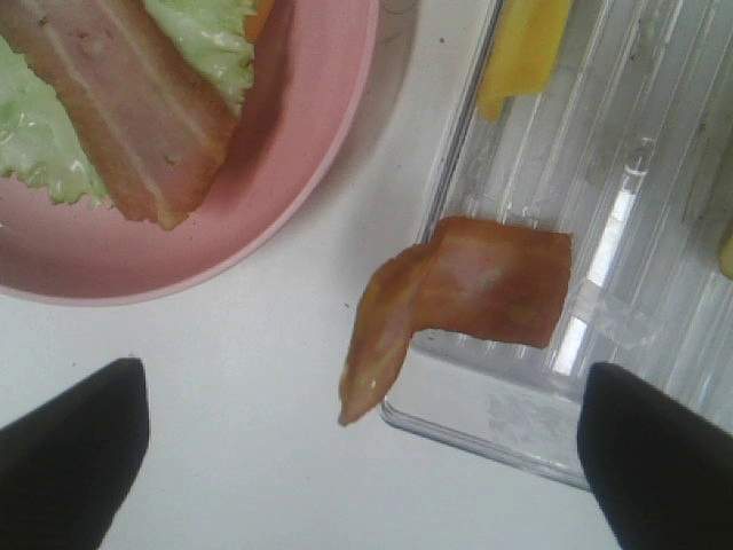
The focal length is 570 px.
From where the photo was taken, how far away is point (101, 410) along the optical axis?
100mm

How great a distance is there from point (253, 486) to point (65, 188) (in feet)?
0.445

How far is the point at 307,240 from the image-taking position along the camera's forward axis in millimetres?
217

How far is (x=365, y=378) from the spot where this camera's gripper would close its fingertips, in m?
0.021

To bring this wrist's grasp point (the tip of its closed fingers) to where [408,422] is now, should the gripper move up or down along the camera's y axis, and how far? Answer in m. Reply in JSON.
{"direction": "down", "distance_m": 0.021}

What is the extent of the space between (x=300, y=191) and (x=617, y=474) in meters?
0.119

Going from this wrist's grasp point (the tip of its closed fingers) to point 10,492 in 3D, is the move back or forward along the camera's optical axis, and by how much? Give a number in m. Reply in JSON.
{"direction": "back", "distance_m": 0.045}

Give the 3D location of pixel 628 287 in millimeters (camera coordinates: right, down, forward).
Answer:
(95, 12, 209)

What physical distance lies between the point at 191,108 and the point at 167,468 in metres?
0.148

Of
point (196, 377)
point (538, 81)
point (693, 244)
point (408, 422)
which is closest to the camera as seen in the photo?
point (538, 81)

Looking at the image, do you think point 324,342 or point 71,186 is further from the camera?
point 324,342

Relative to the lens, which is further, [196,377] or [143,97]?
[196,377]

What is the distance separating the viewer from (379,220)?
0.214 meters

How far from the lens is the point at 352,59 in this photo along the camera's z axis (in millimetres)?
182

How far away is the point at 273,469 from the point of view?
0.766 ft

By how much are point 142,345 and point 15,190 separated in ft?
0.243

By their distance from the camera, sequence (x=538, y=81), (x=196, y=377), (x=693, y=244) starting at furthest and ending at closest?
(x=196, y=377) > (x=693, y=244) > (x=538, y=81)

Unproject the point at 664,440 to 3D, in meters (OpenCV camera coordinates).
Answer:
(0.048, 0.030, 0.093)

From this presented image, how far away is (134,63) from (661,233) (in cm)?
18.7

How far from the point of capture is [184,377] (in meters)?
0.230

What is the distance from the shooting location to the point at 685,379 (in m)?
0.213

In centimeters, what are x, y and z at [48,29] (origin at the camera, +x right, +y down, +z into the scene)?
(-10.0, -7.1, 18.3)

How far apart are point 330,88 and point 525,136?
70mm

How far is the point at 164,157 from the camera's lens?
0.186m

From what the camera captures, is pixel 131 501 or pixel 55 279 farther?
pixel 131 501

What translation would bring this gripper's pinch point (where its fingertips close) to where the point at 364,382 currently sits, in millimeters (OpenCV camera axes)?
(-1, 1, 21)

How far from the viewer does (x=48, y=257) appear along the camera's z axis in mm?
212
